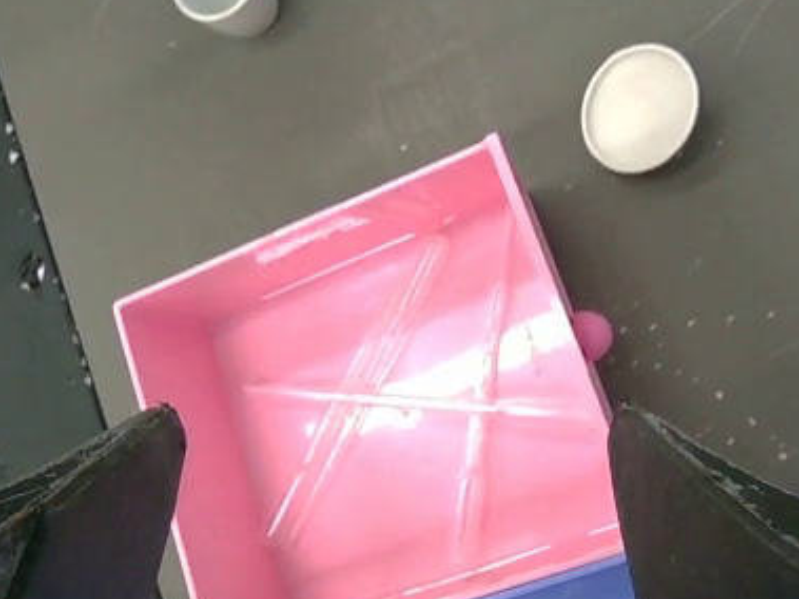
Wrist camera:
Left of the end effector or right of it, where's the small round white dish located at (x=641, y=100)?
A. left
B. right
B
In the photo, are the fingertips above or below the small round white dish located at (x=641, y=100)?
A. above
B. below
B
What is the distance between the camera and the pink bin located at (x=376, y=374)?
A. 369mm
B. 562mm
A
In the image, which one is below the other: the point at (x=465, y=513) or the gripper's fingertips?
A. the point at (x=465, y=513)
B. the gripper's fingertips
A
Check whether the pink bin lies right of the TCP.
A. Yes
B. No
B
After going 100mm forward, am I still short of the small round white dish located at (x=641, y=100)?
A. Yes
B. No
A
